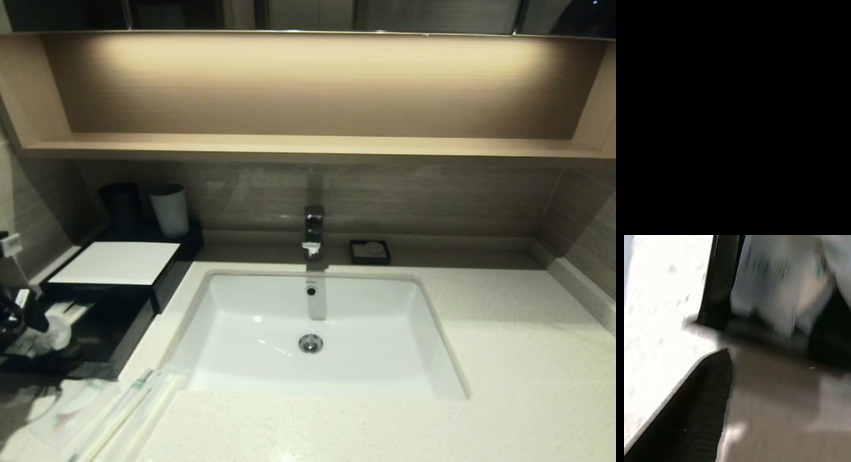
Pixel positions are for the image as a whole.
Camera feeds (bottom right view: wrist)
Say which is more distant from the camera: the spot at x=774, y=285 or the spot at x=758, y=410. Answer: the spot at x=758, y=410
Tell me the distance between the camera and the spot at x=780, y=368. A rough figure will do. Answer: 22 cm
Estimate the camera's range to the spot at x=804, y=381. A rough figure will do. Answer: 22 cm
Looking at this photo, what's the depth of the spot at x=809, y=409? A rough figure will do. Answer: 22 cm
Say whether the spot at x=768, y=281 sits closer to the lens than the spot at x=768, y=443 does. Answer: yep
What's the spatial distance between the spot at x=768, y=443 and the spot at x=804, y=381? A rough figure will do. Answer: 5 cm
